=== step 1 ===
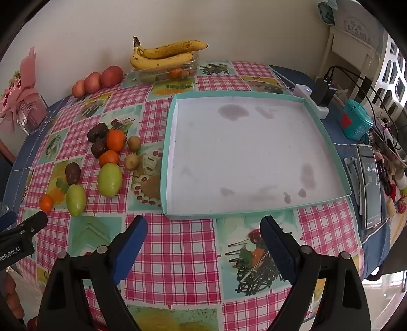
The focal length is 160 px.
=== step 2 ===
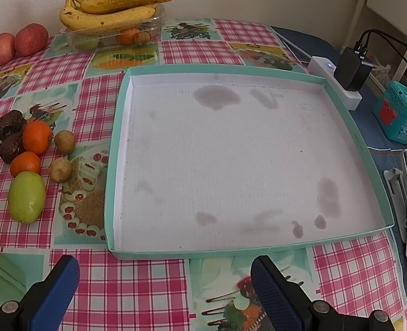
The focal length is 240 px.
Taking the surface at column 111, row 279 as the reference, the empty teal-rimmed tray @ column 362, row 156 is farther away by 9 centimeters.
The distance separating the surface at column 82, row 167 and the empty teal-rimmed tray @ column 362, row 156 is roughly 33 centimeters.
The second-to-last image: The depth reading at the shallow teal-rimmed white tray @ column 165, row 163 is 20 centimeters.
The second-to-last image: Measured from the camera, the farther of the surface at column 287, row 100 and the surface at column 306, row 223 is the surface at column 287, row 100.
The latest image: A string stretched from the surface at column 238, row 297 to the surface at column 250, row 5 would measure 57 centimeters.
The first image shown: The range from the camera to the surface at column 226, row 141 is 24 centimeters.
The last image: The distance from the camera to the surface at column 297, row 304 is 7 centimeters.
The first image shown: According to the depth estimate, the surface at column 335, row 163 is 20 centimeters from the camera.
